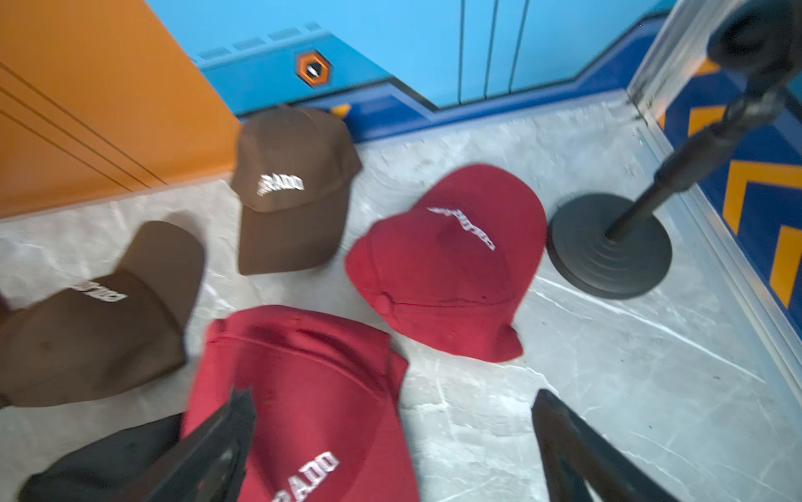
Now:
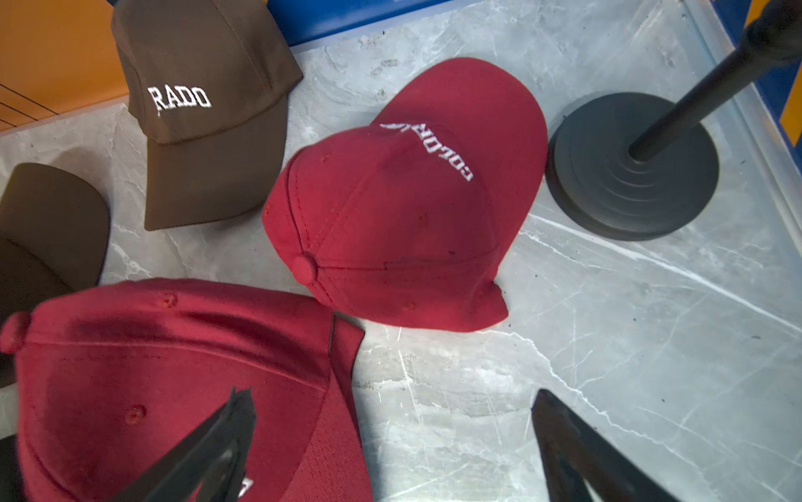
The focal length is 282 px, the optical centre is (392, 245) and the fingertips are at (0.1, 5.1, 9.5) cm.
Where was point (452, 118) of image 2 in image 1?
[477, 206]
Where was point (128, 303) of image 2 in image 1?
[274, 318]
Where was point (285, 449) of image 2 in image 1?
[357, 444]
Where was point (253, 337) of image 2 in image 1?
[341, 353]
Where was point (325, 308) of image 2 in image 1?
[387, 337]
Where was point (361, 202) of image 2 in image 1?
[425, 261]
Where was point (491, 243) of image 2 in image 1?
[508, 294]
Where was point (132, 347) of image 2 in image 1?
[272, 350]
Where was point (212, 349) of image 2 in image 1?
[317, 357]
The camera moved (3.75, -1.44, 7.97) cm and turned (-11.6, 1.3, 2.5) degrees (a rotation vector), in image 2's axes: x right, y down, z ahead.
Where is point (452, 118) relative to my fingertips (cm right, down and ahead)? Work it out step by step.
Match in image 1: (477, 206)
Lens distortion: small, but non-square pixels can throw off triangulation
Estimated depth ≈ 23.7 cm
Right of the camera ≈ 5.1 cm
Down from the camera ≈ -9.9 cm
Offset = (right, down, depth) - fingertips = (5.1, -9.9, 23.7) - (0.1, 5.1, 9.5) = (5.0, -15.0, 14.2) cm
Would closing now pinch that exact spot? no
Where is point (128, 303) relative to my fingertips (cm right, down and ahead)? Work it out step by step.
Match in image 1: (274, 318)
Lens distortion: small
With the camera's turn undone = (274, 318) rotated by (11.6, -1.3, -2.5) degrees = (272, 265)
Shift in x = 272 - 128 = 144 px
Pixels from centre = 272 - 392 = -120 px
Depth = (focal length · move right - pixels from centre · move ahead) / shift = (282 · 3.75 - (-120) · 7.97) / 144 = (1057.5 - (-956.4)) / 144 = 2013.9 / 144 = 14.0 cm
Right of the camera ≈ -13.1 cm
Down from the camera ≈ 2.7 cm
Offset = (right, down, depth) - fingertips = (-13.1, 2.7, 14.0) - (0.1, 5.1, 9.5) = (-13.2, -2.4, 4.5) cm
Would closing now pinch that exact spot? no
